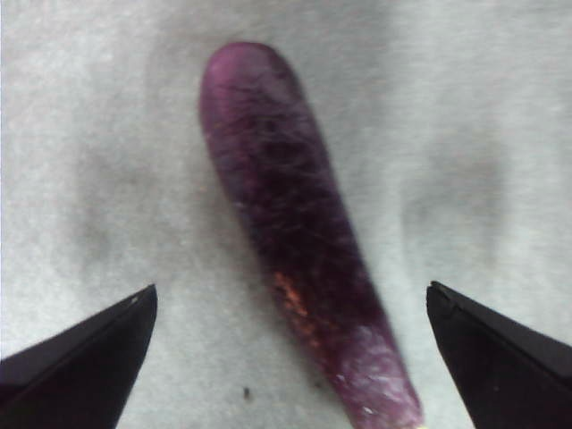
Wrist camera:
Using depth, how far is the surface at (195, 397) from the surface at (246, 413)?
2.1 centimeters.
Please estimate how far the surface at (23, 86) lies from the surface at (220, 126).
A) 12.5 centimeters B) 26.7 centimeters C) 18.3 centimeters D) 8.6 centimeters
D)
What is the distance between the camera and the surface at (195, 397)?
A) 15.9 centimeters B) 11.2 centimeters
A)
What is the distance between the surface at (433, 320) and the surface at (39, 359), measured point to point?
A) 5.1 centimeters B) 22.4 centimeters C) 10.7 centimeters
C)
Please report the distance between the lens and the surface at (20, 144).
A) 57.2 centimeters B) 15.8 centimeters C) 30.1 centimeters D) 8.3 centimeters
B)
